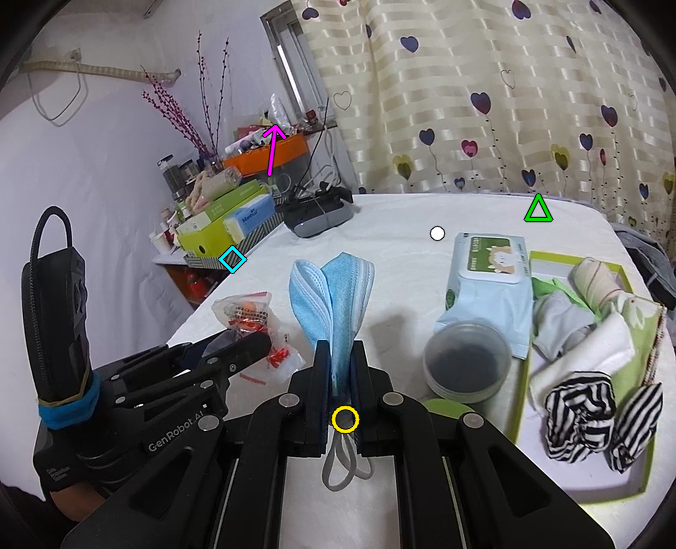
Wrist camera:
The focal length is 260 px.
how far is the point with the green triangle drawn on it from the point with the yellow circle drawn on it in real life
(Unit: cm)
52.0 cm.
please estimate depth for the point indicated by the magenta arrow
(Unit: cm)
77.7 cm.
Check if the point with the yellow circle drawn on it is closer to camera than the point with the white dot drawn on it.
Yes.
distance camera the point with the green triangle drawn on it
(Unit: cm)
37.7 cm.
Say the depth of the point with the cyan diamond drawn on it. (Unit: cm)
57.8 cm.
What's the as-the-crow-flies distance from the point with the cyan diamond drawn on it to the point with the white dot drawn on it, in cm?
44.8 cm.
